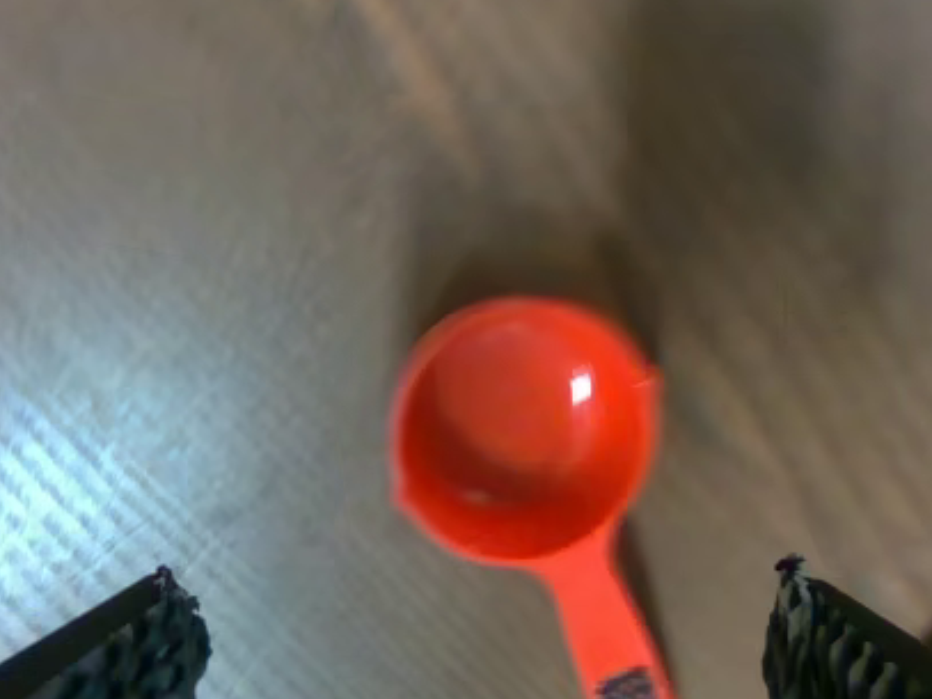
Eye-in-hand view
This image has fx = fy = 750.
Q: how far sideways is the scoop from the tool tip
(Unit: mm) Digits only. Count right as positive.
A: 10
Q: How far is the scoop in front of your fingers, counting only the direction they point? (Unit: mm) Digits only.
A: 98
